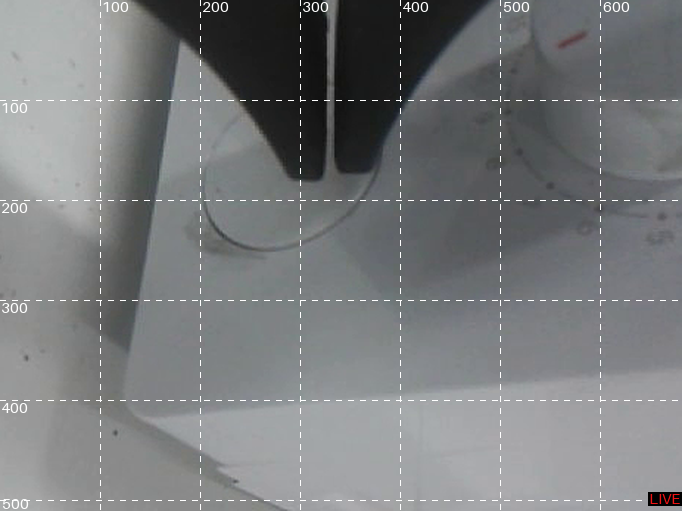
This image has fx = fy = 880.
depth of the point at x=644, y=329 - 0.120m
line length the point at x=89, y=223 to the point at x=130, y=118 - 0.034m
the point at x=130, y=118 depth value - 0.209m
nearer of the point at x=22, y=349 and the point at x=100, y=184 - The point at x=22, y=349
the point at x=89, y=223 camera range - 0.187m
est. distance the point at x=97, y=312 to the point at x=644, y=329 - 0.112m
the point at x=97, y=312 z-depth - 0.184m
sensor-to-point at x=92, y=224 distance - 0.188m
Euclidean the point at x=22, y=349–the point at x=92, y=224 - 0.036m
